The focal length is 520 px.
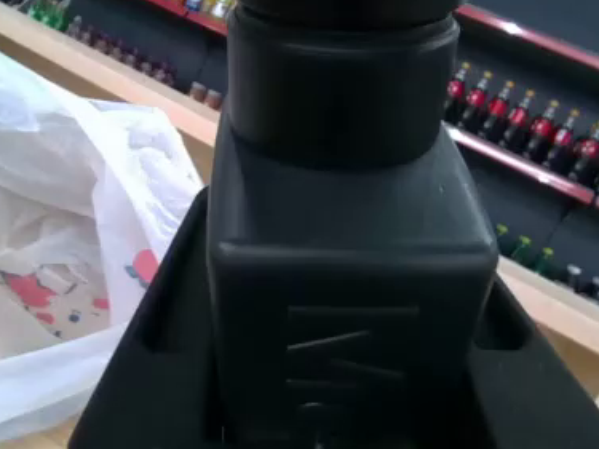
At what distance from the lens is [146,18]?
85.93 inches

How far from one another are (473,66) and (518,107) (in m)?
0.25

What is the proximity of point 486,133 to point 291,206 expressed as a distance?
2.12 metres

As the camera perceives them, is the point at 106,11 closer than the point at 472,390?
No

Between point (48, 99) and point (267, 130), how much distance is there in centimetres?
35.9

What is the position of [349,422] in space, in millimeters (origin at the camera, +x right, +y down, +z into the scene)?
(7, 29, 78)

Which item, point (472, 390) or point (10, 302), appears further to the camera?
point (10, 302)

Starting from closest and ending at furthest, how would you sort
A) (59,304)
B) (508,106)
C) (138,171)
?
(138,171), (59,304), (508,106)

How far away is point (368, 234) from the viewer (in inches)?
2.47

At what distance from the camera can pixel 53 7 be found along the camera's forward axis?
2196mm

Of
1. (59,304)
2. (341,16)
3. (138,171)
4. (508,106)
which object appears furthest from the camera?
(508,106)

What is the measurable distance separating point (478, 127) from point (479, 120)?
0.084 feet

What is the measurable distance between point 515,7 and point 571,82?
39.7 cm

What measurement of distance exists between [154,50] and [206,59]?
0.25 m

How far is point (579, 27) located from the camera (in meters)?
2.11

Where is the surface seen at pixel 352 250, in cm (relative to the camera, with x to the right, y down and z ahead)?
(0.6, 0.3, 6.1)

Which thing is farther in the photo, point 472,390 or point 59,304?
point 59,304

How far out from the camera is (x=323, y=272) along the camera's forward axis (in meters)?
0.06

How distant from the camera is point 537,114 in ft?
6.71

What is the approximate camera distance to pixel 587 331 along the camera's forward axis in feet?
1.22

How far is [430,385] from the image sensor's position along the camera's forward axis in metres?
0.07

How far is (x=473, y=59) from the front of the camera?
2121 mm

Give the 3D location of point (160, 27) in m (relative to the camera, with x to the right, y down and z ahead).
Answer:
(-0.593, -0.832, 2.171)
